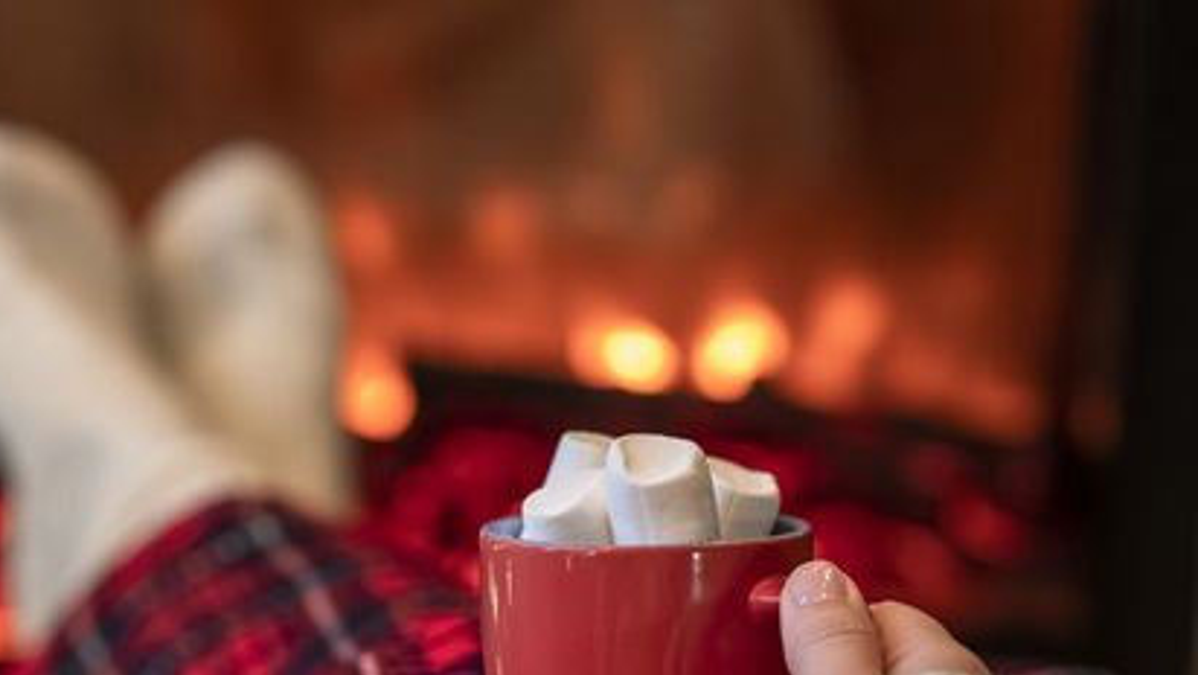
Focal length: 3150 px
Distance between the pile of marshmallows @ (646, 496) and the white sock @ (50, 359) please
About 0.99 meters
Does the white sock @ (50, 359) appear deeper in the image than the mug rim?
Yes
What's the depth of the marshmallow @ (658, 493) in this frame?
About 0.71 meters
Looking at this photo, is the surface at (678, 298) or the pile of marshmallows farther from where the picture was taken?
The surface at (678, 298)
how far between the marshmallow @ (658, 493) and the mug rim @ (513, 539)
About 0.04 meters
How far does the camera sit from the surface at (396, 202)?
About 2.05 meters
